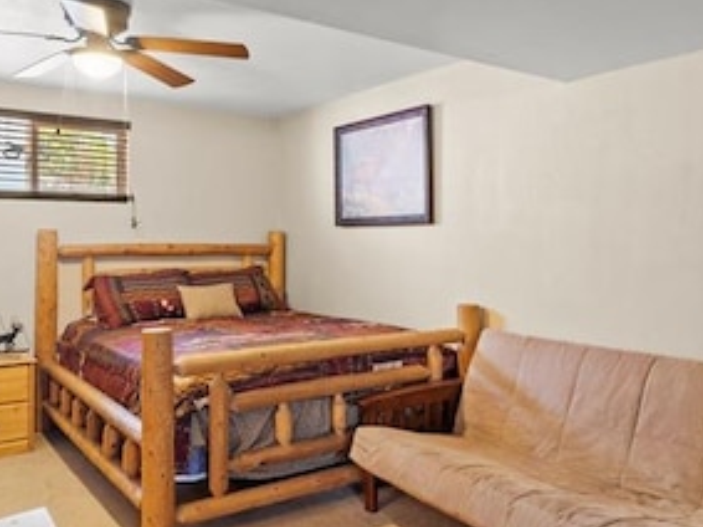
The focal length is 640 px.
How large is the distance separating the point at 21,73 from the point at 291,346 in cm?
210

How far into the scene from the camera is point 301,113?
16.1ft

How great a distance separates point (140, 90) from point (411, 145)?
73.2 inches

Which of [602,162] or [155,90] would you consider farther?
[155,90]

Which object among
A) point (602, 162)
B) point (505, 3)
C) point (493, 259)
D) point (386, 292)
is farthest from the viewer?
point (386, 292)

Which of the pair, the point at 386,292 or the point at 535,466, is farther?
the point at 386,292

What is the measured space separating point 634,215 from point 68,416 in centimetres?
326

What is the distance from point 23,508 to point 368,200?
253 centimetres

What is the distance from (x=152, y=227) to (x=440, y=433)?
8.84ft

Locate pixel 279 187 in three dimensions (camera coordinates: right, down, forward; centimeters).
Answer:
(-57, -63, 526)

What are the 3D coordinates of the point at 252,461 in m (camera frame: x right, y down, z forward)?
(-0.40, 0.81, 2.72)

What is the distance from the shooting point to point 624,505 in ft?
6.82

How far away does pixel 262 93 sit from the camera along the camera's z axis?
4325 millimetres

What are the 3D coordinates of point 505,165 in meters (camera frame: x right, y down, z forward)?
(0.81, -0.52, 3.27)

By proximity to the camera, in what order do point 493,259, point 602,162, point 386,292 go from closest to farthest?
point 602,162
point 493,259
point 386,292

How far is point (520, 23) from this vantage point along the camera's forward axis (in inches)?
86.0

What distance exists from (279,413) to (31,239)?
8.01 feet

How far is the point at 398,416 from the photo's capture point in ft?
9.90

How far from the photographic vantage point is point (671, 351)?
100 inches

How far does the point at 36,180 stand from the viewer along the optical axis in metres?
4.33

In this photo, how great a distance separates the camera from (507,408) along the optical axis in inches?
114

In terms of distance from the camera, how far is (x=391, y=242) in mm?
4071

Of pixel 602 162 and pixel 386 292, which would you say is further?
pixel 386 292
